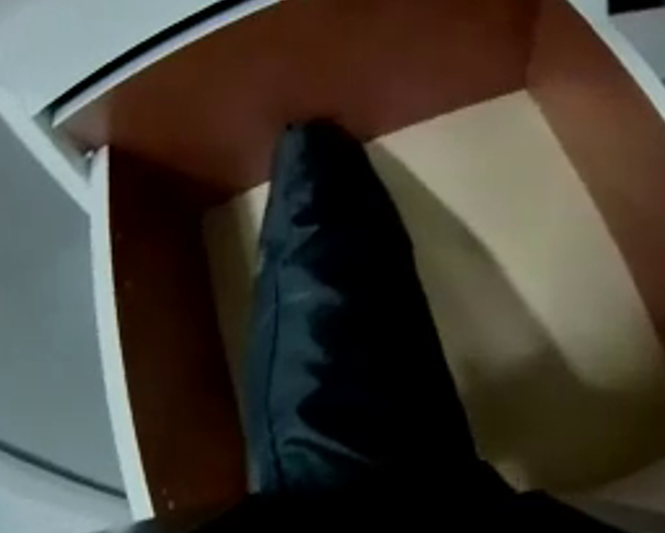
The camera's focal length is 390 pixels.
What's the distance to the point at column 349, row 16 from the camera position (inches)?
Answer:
7.3 in
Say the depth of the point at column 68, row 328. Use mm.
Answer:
541 mm
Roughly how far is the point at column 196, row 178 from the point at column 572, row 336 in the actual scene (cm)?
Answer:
26.1 cm
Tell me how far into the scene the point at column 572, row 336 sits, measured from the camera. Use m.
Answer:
0.202 m
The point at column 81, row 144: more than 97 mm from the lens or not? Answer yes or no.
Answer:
yes
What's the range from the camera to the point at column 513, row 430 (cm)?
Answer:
19.6 cm
